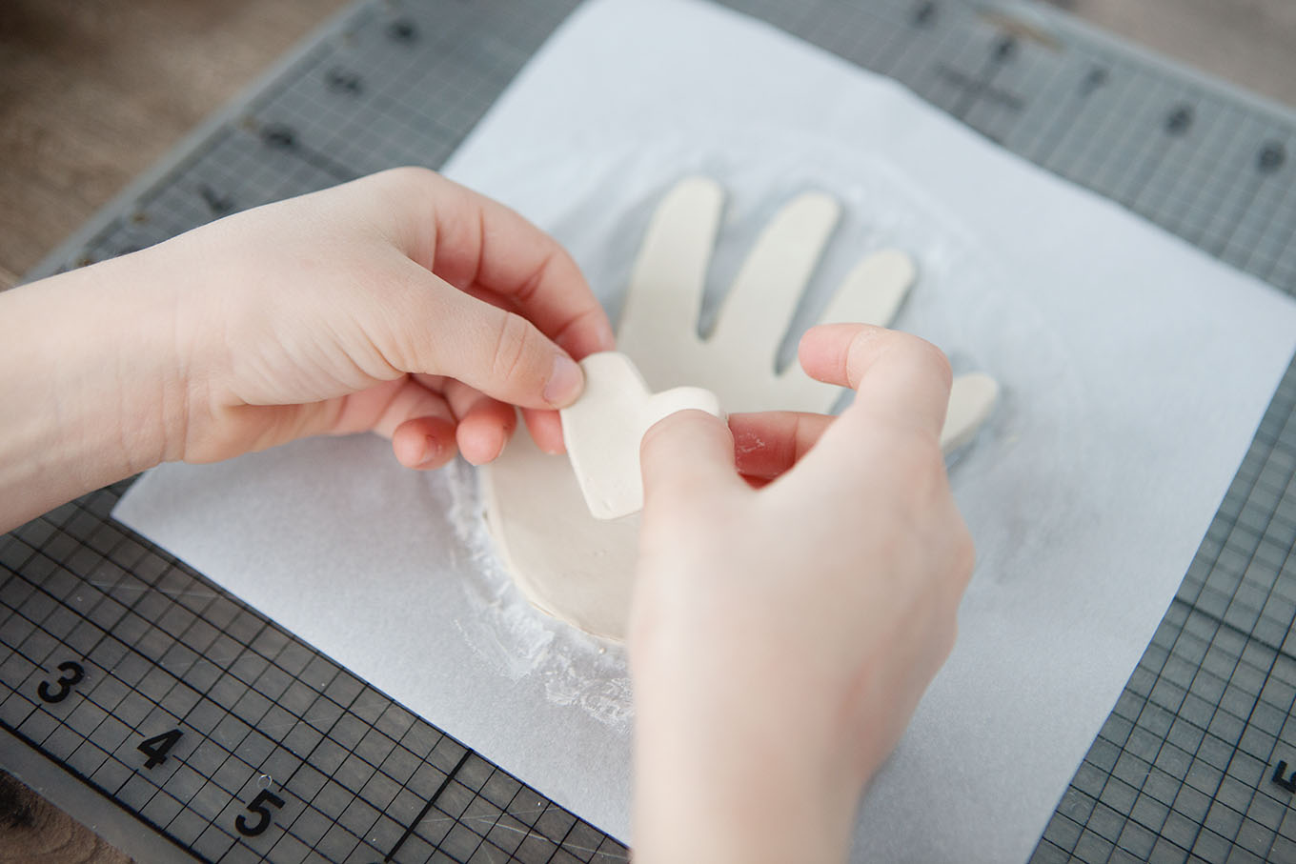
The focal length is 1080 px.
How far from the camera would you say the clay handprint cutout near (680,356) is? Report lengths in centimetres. About 25.8 cm.
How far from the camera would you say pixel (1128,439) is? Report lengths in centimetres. About 25.0 cm.
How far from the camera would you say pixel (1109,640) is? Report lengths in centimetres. About 23.0 cm.
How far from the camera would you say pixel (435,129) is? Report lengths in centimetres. About 28.6 cm.
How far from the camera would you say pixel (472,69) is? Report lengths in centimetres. About 29.6 cm.
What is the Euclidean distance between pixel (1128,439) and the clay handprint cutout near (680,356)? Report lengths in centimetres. About 10.6 cm.
